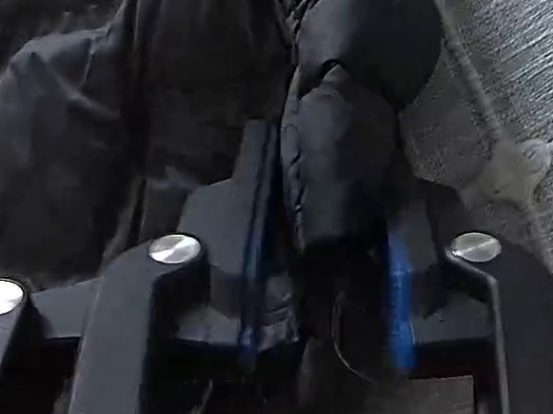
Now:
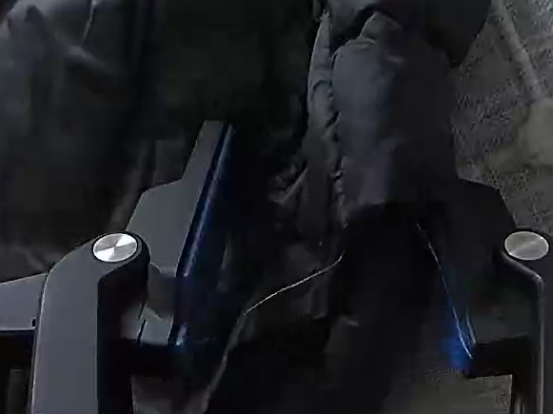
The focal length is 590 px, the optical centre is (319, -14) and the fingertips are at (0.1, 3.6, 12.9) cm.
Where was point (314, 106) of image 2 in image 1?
[284, 147]
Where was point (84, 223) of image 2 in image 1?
[83, 256]
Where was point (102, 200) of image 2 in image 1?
[97, 236]
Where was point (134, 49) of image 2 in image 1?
[129, 94]
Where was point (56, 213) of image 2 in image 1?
[57, 246]
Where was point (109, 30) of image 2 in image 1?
[106, 77]
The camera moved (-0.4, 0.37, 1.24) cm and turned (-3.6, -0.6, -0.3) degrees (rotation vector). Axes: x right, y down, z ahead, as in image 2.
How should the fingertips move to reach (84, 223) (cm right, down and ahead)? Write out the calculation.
Match in image 1: (83, 256)
Lens distortion: too large to triangulate
Estimated depth ≈ 14.3 cm
Right of the camera ≈ -6.5 cm
Down from the camera ≈ 6.5 cm
From the fingertips = (right, down, depth) - fingertips = (-6.5, 6.5, 14.3) - (0.1, 3.6, 12.9) = (-6.6, 2.9, 1.4) cm
Between the fingers? no
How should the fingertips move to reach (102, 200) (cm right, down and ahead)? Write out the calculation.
Match in image 1: (97, 236)
Lens distortion: too large to triangulate
Estimated depth ≈ 14.2 cm
Right of the camera ≈ -5.8 cm
Down from the camera ≈ 5.7 cm
From the fingertips = (right, down, depth) - fingertips = (-5.8, 5.7, 14.2) - (0.1, 3.6, 12.9) = (-5.9, 2.1, 1.3) cm
Between the fingers? no
